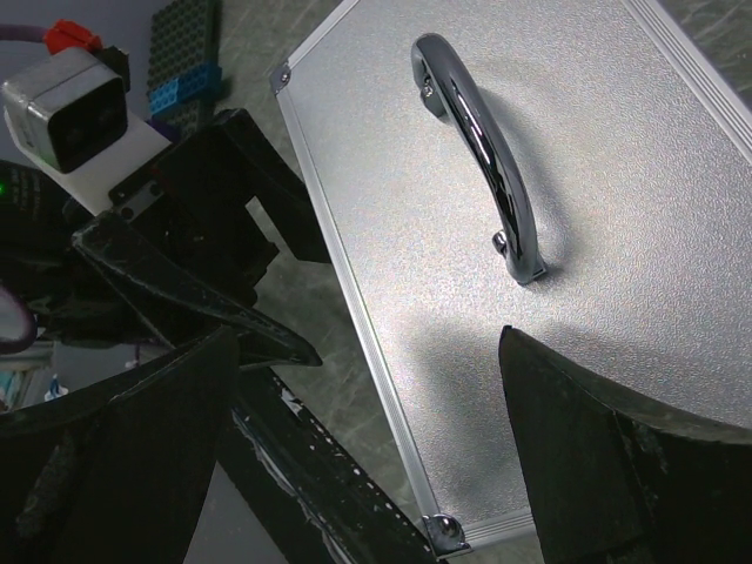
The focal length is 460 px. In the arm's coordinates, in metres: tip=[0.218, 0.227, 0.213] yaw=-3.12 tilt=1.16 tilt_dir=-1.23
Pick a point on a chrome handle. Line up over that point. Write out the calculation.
Chrome handle: pixel (448, 87)
Where the gripper would land: (432, 342)
Error right in the image ≈ 0.032 m
Error up in the image ≈ 0.076 m
Image right, in the arm's axes = (cos(yaw), sin(yaw)) = (cos(-3.12), sin(-3.12)) = (-1.000, -0.022)
Image up, in the arm's axes = (-sin(yaw), cos(yaw)) = (0.022, -1.000)
Move = error right × image right + error up × image up = 0.032 × (-1.000, -0.022) + 0.076 × (0.022, -1.000) = (-0.030, -0.077) m
Target = tip + move = (0.218, 0.227) + (-0.030, -0.077) = (0.188, 0.150) m
Length of the move = √((-0.030)² + (-0.077)²) = 0.083 m
Already lined up (within 0.02 m)? 0.083 ≥ 0.02, so no
